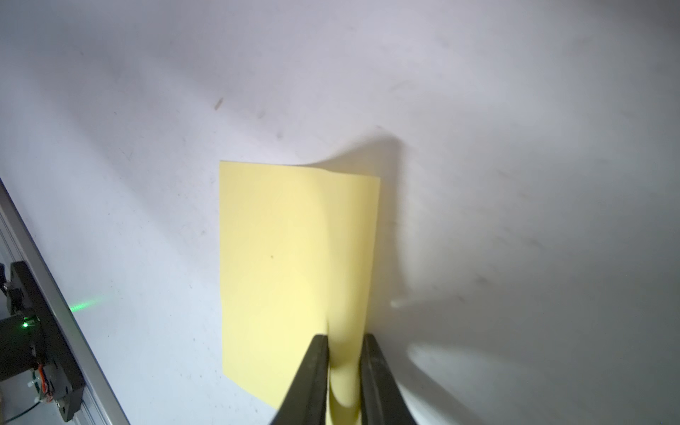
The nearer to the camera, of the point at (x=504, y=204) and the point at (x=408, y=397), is the point at (x=504, y=204).
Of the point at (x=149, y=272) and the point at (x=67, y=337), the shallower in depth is the point at (x=149, y=272).
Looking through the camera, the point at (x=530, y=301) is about 7.2 cm away.
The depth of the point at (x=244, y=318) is 12.3 cm.
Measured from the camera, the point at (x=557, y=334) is 7.0 cm away.
